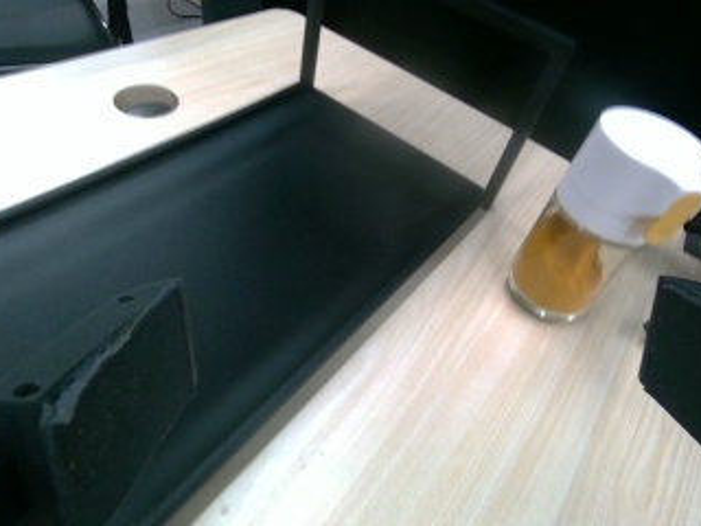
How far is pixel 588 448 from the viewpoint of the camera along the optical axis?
9.45 inches

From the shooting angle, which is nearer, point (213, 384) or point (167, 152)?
point (213, 384)

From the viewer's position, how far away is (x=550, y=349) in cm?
27.7

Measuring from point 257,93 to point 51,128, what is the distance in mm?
155

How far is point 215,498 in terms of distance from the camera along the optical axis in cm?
19.7

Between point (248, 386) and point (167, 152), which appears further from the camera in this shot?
point (167, 152)

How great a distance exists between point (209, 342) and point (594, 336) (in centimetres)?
22.7

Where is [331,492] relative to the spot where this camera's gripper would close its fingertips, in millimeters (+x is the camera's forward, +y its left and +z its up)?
(95, 22, -93)

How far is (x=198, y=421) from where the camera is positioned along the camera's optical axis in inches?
8.42

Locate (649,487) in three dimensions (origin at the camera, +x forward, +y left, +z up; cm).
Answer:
(23.0, -15.0, -11.3)

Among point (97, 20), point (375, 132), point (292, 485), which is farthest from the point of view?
point (97, 20)

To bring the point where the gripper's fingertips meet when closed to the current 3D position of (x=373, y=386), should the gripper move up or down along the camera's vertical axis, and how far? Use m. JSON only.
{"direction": "down", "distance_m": 0.056}

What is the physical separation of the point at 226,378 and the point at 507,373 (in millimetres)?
150

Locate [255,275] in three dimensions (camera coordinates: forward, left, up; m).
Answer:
(0.274, 0.054, -0.007)

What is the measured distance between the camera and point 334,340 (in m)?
0.254

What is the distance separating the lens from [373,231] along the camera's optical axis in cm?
31.5

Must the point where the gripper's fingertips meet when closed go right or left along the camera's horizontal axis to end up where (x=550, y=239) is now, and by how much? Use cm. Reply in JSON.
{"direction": "right", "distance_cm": 9.8}

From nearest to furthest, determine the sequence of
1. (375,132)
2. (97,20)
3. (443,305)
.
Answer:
(443,305)
(375,132)
(97,20)

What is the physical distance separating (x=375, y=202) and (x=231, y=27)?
281 mm

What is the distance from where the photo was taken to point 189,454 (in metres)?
0.205

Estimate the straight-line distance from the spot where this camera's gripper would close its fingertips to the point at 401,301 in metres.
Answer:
0.169

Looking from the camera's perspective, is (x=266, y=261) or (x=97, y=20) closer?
(x=266, y=261)

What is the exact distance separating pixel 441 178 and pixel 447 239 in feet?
0.213

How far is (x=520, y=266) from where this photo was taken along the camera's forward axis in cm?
28.9

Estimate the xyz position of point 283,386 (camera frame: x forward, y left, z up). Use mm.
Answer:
(230, 32, -60)

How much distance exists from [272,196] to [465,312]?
147 millimetres

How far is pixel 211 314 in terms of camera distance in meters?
0.252
